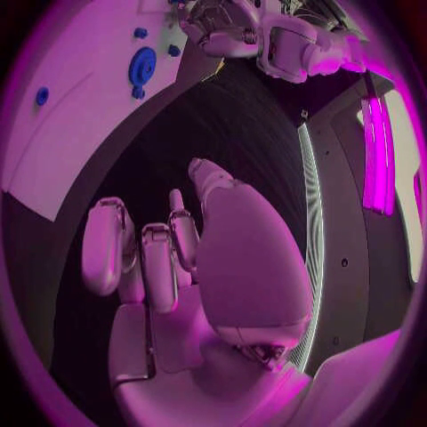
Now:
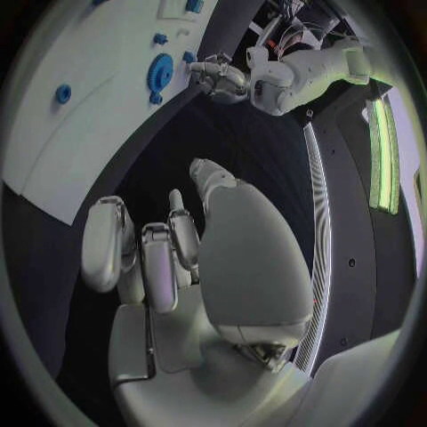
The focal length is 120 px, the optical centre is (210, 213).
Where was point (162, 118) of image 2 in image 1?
[148, 114]
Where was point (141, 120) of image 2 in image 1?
[124, 115]
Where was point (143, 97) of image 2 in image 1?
[125, 92]
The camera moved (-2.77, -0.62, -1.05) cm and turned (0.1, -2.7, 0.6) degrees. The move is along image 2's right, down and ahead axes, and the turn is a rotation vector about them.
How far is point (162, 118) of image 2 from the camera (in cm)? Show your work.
Same point in image 1: (148, 114)
Lens distortion: too large to triangulate
Depth by eye ≈ 29.0 cm
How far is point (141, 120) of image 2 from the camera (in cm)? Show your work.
Same point in image 1: (124, 115)
Lens distortion: too large to triangulate
Depth by eye ≈ 19.9 cm
